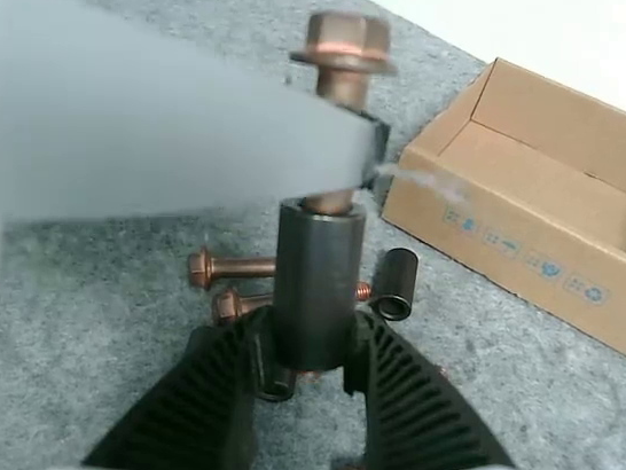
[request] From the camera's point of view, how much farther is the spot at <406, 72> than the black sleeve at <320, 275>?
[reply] 31.4 centimeters
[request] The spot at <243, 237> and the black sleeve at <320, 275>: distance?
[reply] 16.6 centimeters
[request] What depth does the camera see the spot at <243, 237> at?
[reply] 26.5 centimeters
